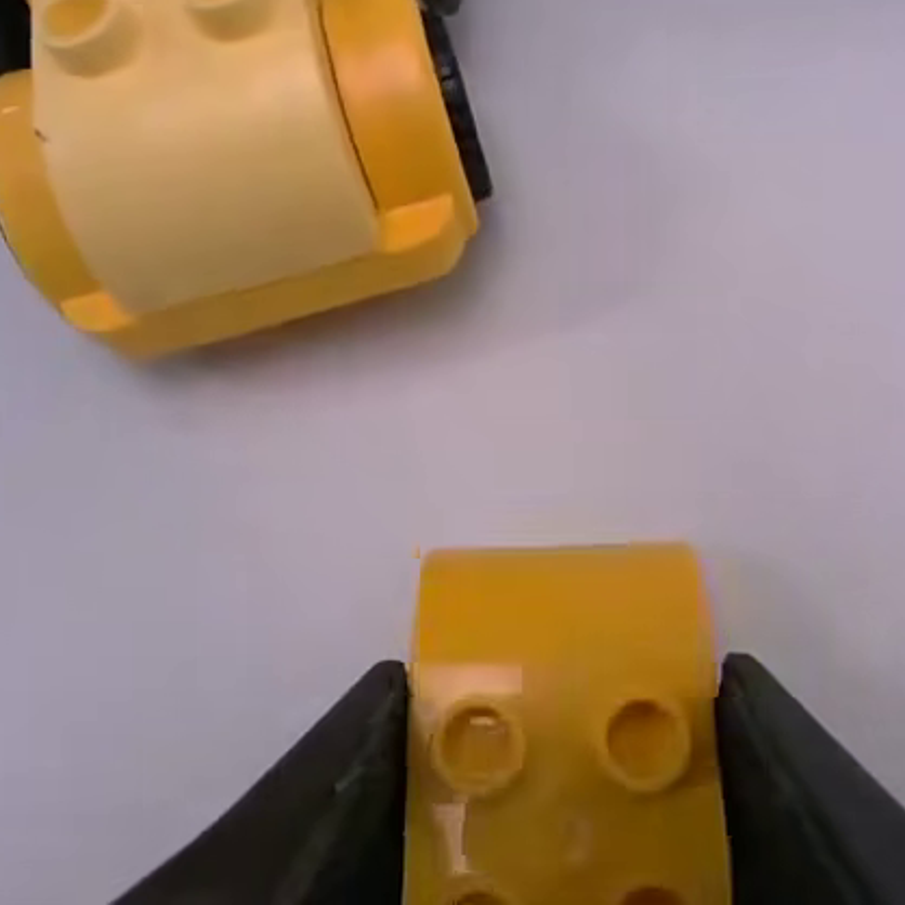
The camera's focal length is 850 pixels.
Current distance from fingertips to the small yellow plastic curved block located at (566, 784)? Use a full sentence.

From the end effector fingertips to the small yellow plastic curved block located at (566, 784) it is 1.4 cm.

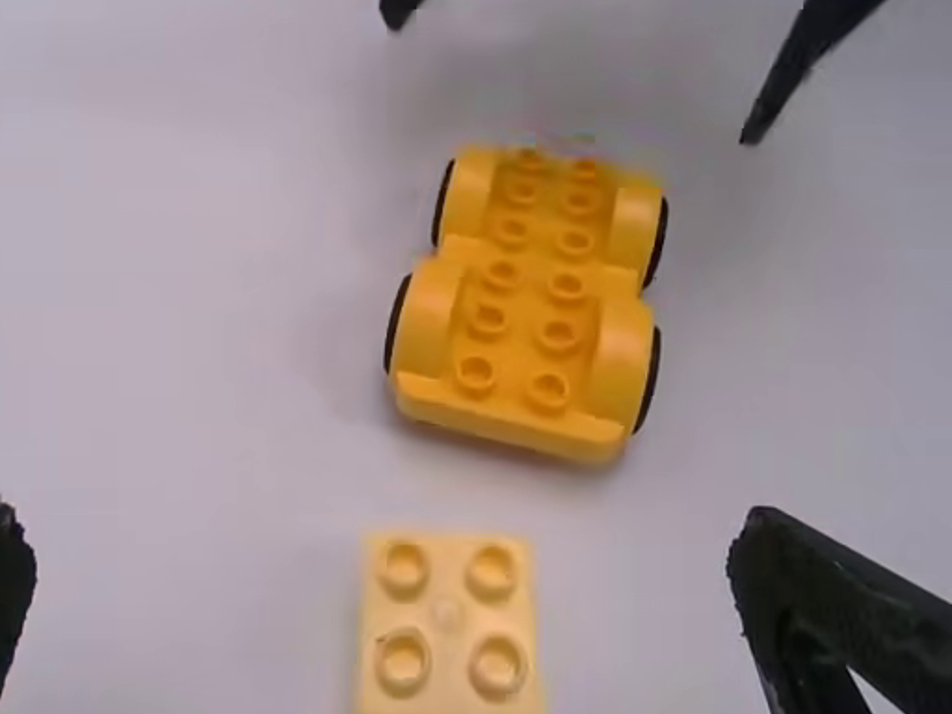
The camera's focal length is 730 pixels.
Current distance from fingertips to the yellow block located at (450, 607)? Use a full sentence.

From the end effector fingertips to the yellow block located at (450, 607) it is 4.4 cm.

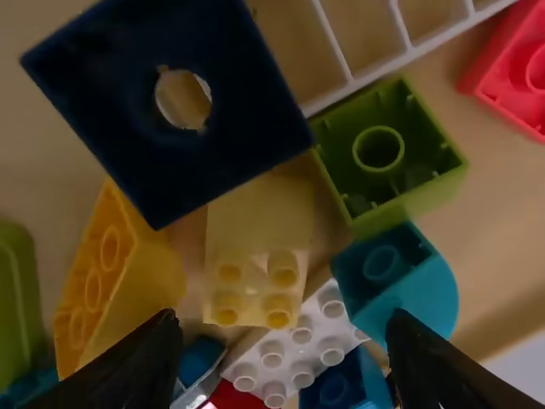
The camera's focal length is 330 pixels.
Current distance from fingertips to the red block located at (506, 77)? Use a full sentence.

From the end effector fingertips to the red block located at (506, 77) it is 9.4 cm.

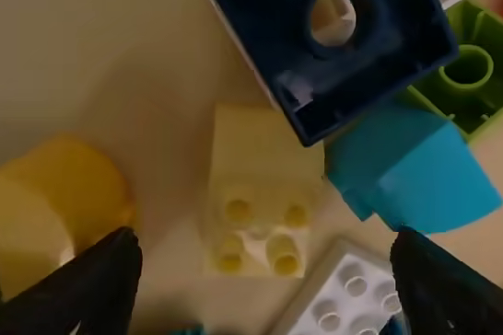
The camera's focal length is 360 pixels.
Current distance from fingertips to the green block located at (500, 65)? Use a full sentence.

From the end effector fingertips to the green block located at (500, 65) it is 8.3 cm.

